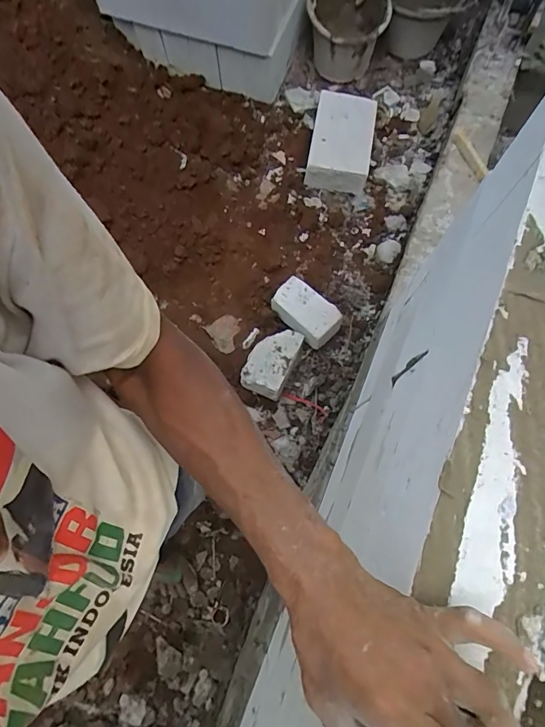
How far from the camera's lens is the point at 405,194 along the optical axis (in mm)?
1576

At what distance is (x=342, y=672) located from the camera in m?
0.28

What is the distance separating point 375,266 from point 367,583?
133.9 centimetres

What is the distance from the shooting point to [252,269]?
153.0 cm

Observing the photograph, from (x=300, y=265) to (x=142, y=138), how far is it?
752mm

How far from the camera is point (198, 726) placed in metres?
1.25

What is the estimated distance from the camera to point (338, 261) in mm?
1545

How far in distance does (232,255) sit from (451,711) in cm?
142.3

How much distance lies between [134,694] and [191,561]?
1.226ft

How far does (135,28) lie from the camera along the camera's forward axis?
1.84 metres

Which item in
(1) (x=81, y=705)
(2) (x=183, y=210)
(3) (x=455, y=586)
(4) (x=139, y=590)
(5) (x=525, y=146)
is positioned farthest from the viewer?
(2) (x=183, y=210)

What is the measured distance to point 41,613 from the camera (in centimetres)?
34.7

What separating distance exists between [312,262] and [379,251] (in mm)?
231

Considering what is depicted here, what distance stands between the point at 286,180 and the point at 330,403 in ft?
2.73

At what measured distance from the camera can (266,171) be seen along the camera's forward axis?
1.68m

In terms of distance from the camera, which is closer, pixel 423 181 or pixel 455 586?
pixel 455 586

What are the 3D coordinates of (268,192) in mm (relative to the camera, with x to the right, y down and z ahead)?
(-16, -616, 1644)

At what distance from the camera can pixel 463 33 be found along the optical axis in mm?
1806

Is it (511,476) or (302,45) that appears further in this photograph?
(302,45)

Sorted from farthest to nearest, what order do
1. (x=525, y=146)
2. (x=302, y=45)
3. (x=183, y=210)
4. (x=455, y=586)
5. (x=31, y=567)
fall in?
(x=302, y=45)
(x=183, y=210)
(x=525, y=146)
(x=455, y=586)
(x=31, y=567)

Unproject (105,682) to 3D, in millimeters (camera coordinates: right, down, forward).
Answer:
(-453, 866, 1239)

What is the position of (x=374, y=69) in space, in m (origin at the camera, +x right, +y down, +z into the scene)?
(0.438, -1.257, 1.950)

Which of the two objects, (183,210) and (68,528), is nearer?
(68,528)
